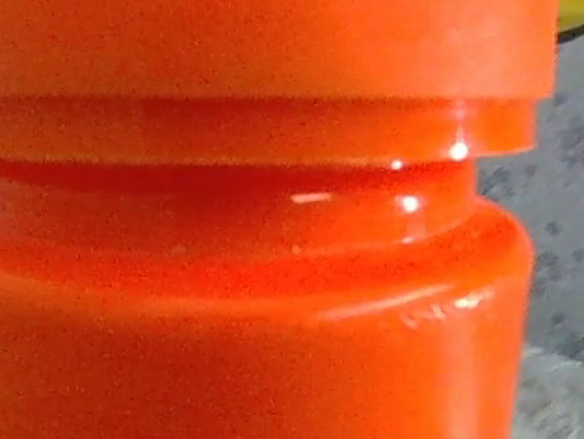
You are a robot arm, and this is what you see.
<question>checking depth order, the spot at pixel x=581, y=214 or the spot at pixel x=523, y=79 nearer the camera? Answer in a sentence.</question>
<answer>That's the spot at pixel x=523, y=79.</answer>
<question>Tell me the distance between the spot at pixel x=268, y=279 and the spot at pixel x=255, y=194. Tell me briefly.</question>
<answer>Best guess: 0.2 in.</answer>
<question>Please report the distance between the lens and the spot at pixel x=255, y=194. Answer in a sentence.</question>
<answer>It's roughly 1.8 in from the lens.</answer>
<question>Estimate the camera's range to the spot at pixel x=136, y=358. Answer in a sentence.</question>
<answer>The spot at pixel x=136, y=358 sits about 1.7 in away.</answer>
